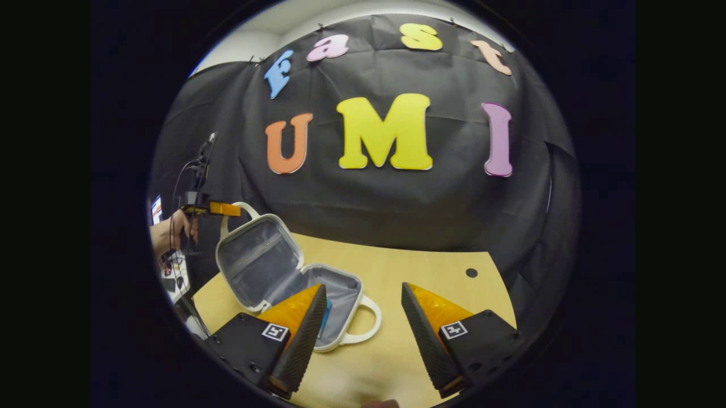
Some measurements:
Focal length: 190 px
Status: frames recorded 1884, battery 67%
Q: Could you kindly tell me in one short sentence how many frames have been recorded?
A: The status says 1884 frames have been recorded.
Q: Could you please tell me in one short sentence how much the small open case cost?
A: I can't tell what the case cost from the photo.
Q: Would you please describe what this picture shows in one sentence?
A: A fisheye view shows two black and orange gripper jaws in front of an open case on a wooden table, with colorful letters on a black cloth backdrop and a person's hand at the left.
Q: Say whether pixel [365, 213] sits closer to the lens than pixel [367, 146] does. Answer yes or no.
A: No.
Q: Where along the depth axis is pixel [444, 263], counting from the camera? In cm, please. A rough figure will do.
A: 64 centimetres.
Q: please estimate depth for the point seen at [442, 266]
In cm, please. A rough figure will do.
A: 63 centimetres.
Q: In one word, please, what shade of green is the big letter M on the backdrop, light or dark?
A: Yellow
